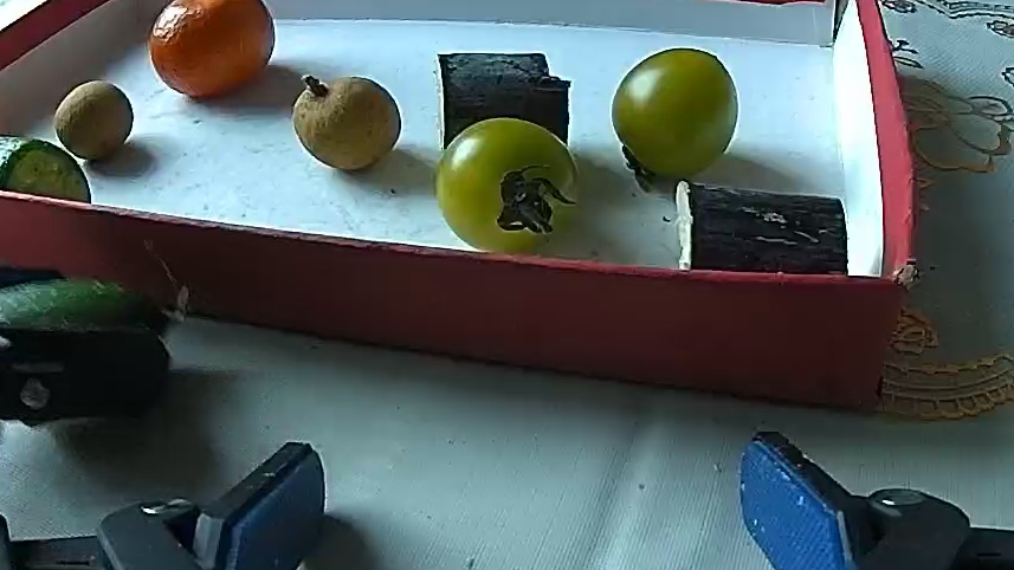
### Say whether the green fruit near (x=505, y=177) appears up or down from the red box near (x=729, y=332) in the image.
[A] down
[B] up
[B] up

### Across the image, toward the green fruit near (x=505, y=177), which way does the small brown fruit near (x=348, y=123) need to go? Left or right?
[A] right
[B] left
[A] right

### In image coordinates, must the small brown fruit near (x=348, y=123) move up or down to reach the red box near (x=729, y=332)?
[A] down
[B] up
[A] down

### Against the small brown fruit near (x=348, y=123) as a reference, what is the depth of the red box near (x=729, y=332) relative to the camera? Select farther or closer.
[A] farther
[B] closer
[B] closer

